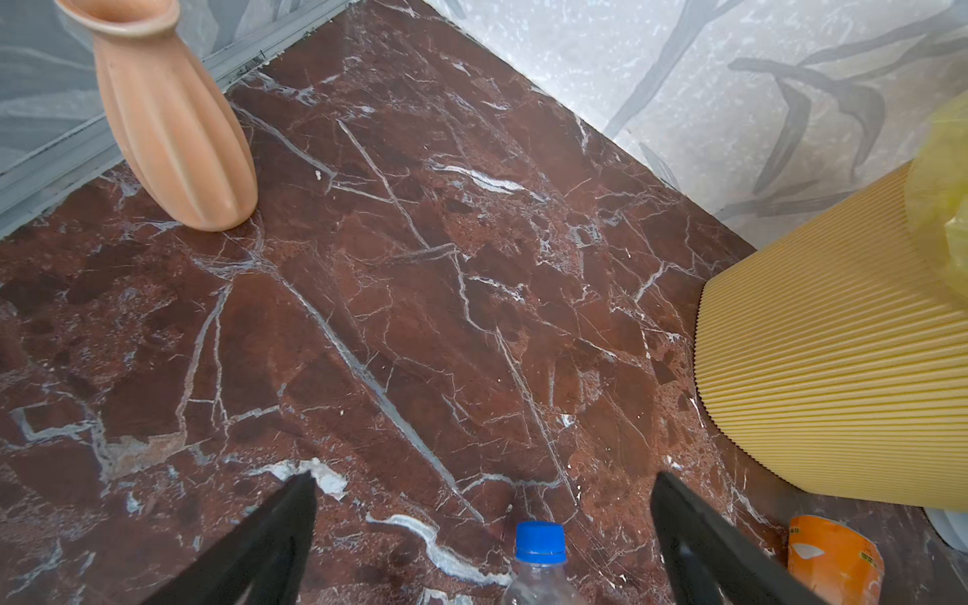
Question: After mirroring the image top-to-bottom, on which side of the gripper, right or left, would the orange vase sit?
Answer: Left.

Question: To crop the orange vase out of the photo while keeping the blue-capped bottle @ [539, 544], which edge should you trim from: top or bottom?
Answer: Top.

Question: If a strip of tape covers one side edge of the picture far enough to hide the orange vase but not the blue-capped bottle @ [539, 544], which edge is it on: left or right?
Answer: Left.

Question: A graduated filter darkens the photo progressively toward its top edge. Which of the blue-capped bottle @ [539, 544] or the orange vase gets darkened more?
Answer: The orange vase.

